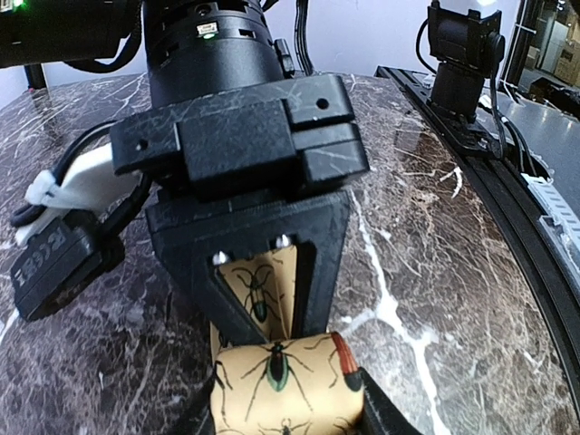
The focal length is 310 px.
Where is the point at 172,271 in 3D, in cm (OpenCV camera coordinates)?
(-3.5, 1.7, 9.4)

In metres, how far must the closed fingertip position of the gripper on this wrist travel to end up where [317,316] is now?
0.026

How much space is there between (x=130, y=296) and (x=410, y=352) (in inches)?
5.88

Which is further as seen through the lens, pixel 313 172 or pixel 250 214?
pixel 250 214

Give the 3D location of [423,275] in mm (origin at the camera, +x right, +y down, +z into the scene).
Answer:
(85, 34, 171)

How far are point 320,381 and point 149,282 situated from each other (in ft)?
0.401

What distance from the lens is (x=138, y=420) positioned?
0.347 ft

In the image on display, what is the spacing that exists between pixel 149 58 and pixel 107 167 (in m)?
0.049

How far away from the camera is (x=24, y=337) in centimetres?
12.4

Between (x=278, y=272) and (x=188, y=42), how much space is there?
0.115 meters

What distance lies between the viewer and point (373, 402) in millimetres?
68

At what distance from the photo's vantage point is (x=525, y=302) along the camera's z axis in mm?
154

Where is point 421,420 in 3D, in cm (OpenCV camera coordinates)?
(6.3, 9.1, 11.0)

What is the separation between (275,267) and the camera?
0.159 m

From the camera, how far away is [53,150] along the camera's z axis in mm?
267

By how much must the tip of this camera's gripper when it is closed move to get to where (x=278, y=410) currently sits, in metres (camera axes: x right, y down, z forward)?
(-0.003, -0.005, -0.023)

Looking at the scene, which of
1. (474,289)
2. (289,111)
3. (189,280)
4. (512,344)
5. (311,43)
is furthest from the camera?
(311,43)

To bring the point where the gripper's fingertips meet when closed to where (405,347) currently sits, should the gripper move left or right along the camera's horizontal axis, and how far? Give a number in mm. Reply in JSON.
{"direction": "right", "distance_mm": 59}

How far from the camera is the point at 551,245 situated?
0.189 metres

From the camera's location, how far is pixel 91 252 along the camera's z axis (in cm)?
9.6

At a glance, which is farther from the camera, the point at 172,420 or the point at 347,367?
the point at 172,420

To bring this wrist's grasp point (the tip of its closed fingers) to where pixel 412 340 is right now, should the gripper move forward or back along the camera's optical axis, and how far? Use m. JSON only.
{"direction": "forward", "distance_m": 0.048}

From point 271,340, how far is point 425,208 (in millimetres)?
154

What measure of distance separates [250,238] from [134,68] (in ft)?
1.773

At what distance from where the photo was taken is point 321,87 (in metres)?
0.075

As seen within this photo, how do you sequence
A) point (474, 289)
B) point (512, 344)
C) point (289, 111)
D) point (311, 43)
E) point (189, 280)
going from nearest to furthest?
point (289, 111) < point (189, 280) < point (512, 344) < point (474, 289) < point (311, 43)
